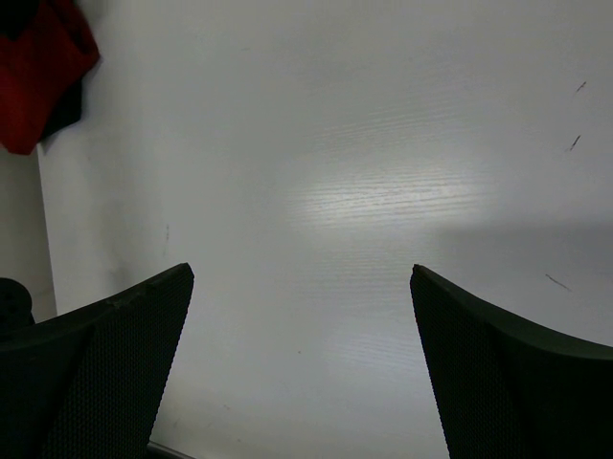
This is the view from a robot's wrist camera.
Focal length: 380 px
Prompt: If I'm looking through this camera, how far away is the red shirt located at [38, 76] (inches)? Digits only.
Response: 20.2

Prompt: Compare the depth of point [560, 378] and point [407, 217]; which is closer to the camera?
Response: point [560, 378]

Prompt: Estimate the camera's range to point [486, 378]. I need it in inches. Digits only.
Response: 3.5

